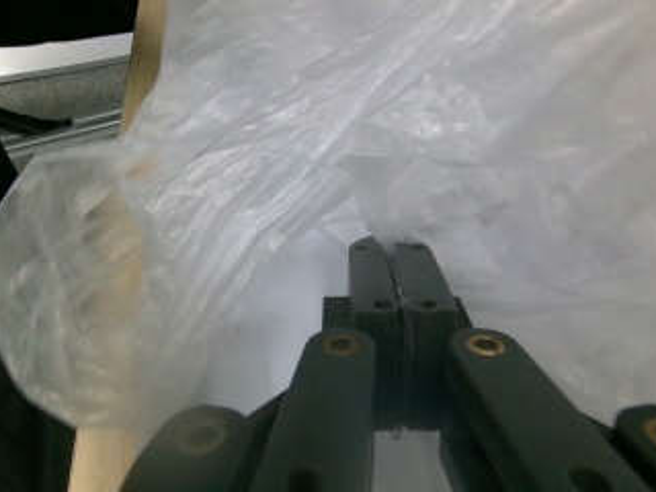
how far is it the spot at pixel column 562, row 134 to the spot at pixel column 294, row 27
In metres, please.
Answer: 0.113
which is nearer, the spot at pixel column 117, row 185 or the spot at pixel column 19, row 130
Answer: spot at pixel column 117, row 185
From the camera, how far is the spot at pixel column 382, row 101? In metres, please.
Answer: 0.163
